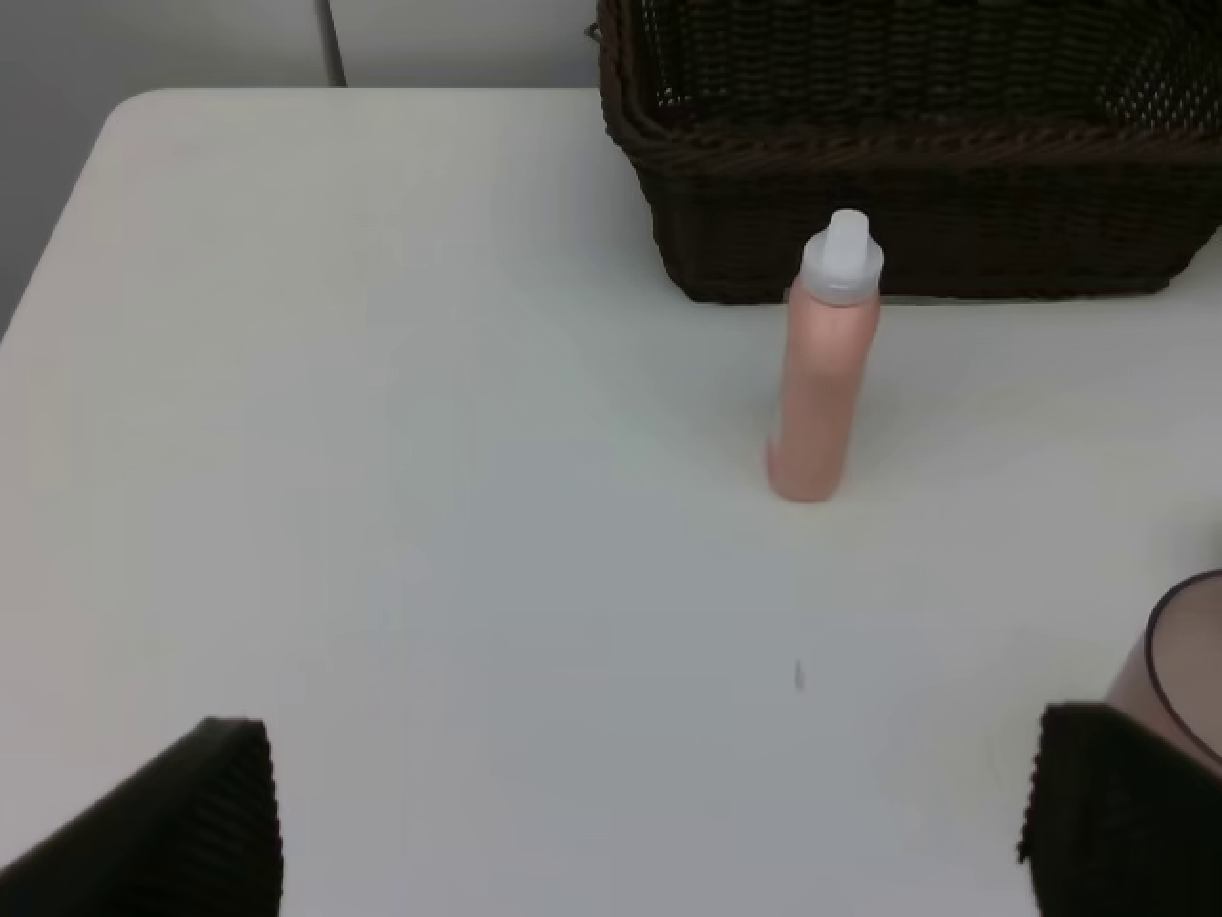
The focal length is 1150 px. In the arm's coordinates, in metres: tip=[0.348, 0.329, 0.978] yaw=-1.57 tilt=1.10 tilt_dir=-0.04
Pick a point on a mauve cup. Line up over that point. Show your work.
Mauve cup: pixel (1180, 648)
Going straight down, the gripper lands: below the picture
Gap right in the picture: about 0.165 m
Gap up in the picture: about 0.110 m
Picture right, in the arm's axes = (cos(yaw), sin(yaw)) = (cos(-1.57), sin(-1.57)) = (0.001, -1.000)
Picture up, in the arm's axes = (-sin(yaw), cos(yaw)) = (1.000, 0.001)
Move = gap right * picture right + gap up * picture up = 0.165 * (0.001, -1.000) + 0.110 * (1.000, 0.001) = (0.110, -0.165) m
New position = tip + move = (0.348, 0.329) + (0.110, -0.165) = (0.458, 0.164) m
Distance to move = sqrt(0.110^2 + (-0.165)^2) = 0.198 m
Lined up already (within 0.02 m)? 0.198 >= 0.02, so no
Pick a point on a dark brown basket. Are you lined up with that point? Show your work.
Dark brown basket: pixel (1024, 144)
Going straight down, the gripper lands: below the picture
Gap right in the picture: about 0.169 m
Gap up in the picture: about 0.331 m
Picture right, in the arm's axes = (cos(yaw), sin(yaw)) = (cos(-1.57), sin(-1.57)) = (0.001, -1.000)
Picture up, in the arm's axes = (-sin(yaw), cos(yaw)) = (1.000, 0.001)
Move = gap right * picture right + gap up * picture up = 0.169 * (0.001, -1.000) + 0.331 * (1.000, 0.001) = (0.331, -0.169) m
New position = tip + move = (0.348, 0.329) + (0.331, -0.169) = (0.679, 0.160) m
Distance to move = sqrt(0.331^2 + (-0.169)^2) = 0.372 m
Lined up (within 0.02 m)? 0.372 >= 0.02, so no
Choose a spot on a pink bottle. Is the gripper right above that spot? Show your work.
Pink bottle: pixel (833, 297)
Going straight down, the gripper lands: below the picture
Gap right in the picture: about 0.082 m
Gap up in the picture: about 0.238 m
Picture right, in the arm's axes = (cos(yaw), sin(yaw)) = (cos(-1.57), sin(-1.57)) = (0.001, -1.000)
Picture up, in the arm's axes = (-sin(yaw), cos(yaw)) = (1.000, 0.001)
Move = gap right * picture right + gap up * picture up = 0.082 * (0.001, -1.000) + 0.238 * (1.000, 0.001) = (0.238, -0.082) m
New position = tip + move = (0.348, 0.329) + (0.238, -0.082) = (0.586, 0.247) m
Distance to move = sqrt(0.238^2 + (-0.082)^2) = 0.252 m
Lined up (within 0.02 m)? 0.252 >= 0.02, so no
